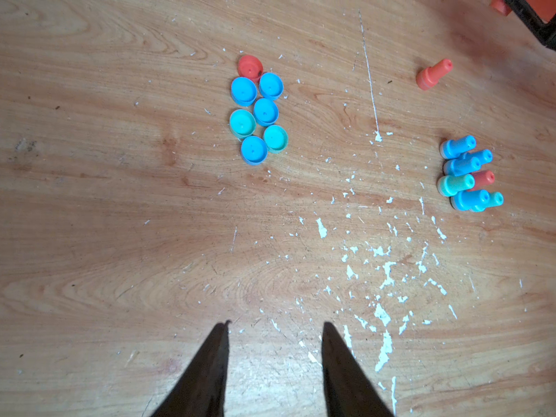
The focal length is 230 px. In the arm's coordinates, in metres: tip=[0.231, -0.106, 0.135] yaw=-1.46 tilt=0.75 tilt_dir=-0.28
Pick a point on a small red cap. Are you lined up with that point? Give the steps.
Small red cap: at (251, 68)
Where the gripper would land, going straight down: (226, 292)
Offset right in the image ≈ 0.016 m
Offset up in the image ≈ 0.211 m
Image right, in the arm's axes = (cos(yaw), sin(yaw)) = (cos(-1.46), sin(-1.46)) = (0.111, -0.994)
Image up, in the arm's axes = (-sin(yaw), cos(yaw)) = (0.994, 0.111)
Move = offset right × image right + offset up × image up = 0.016 × (0.111, -0.994) + 0.211 × (0.994, 0.111) = (0.212, 0.008) m
New position = tip + move = (0.231, -0.106) + (0.212, 0.008) = (0.443, -0.098) m
Distance to move = √(0.212² + 0.008²) = 0.212 m
Lined up (within 0.02 m)? 0.212 ≥ 0.02, so no
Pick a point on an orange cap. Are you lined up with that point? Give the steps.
Orange cap: at (434, 73)
Where the gripper would land, going straight down: (226, 292)
Offset right in the image ≈ 0.266 m
Offset up in the image ≈ 0.257 m
Image right, in the arm's axes = (cos(yaw), sin(yaw)) = (cos(-1.46), sin(-1.46)) = (0.111, -0.994)
Image up, in the arm's axes = (-sin(yaw), cos(yaw)) = (0.994, 0.111)
Move = offset right × image right + offset up × image up = 0.266 × (0.111, -0.994) + 0.257 × (0.994, 0.111) = (0.285, -0.236) m
New position = tip + move = (0.231, -0.106) + (0.285, -0.236) = (0.516, -0.342) m
Distance to move = √(0.285² + (-0.236)²) = 0.370 m
Lined up (within 0.02 m)? 0.370 ≥ 0.02, so no
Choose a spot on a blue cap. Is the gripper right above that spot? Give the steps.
Blue cap: at (244, 90)
Where the gripper would land, going straight down: (226, 292)
Offset right in the image ≈ 0.010 m
Offset up in the image ≈ 0.186 m
Image right, in the arm's axes = (cos(yaw), sin(yaw)) = (cos(-1.46), sin(-1.46)) = (0.111, -0.994)
Image up, in the arm's axes = (-sin(yaw), cos(yaw)) = (0.994, 0.111)
Move = offset right × image right + offset up × image up = 0.010 × (0.111, -0.994) + 0.186 × (0.994, 0.111) = (0.186, 0.011) m
New position = tip + move = (0.231, -0.106) + (0.186, 0.011) = (0.417, -0.095) m
Distance to move = √(0.186² + 0.011²) = 0.186 m
Lined up (within 0.02 m)? 0.186 ≥ 0.02, so no
